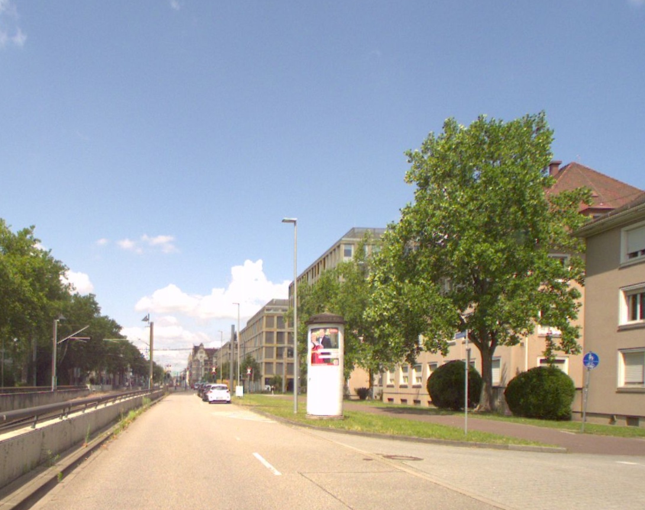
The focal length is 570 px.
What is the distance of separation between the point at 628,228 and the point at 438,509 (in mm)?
29242

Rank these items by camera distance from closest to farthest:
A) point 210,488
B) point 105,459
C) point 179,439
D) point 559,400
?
point 210,488 → point 105,459 → point 179,439 → point 559,400

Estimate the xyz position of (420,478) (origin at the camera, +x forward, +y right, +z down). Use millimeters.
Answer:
(9683, 1588, 3645)

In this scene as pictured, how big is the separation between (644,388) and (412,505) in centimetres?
2723

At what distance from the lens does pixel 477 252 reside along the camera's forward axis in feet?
98.5

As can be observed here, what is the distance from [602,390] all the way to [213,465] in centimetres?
2771

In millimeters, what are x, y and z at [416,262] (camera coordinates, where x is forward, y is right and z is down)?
(33700, 4660, 593)

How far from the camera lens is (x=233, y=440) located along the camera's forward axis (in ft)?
49.4

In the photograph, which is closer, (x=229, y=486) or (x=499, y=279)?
(x=229, y=486)

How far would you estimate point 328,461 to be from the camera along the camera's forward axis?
37.6ft

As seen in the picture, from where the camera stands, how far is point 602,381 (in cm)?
3311

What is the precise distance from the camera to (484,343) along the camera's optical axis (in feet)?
111

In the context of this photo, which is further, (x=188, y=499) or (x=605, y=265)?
(x=605, y=265)

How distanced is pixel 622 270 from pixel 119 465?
2935 centimetres

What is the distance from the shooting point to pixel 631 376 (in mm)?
31693

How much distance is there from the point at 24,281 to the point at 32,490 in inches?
2101

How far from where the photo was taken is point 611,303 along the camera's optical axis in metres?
33.4

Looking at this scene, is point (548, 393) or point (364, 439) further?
point (548, 393)

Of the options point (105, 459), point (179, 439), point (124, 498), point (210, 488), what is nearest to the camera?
point (124, 498)

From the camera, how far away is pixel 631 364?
31808mm

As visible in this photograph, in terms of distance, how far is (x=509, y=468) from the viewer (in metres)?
11.9

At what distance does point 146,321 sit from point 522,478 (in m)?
41.6

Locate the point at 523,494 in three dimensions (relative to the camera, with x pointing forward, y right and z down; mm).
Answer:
(8858, 2865, 3468)
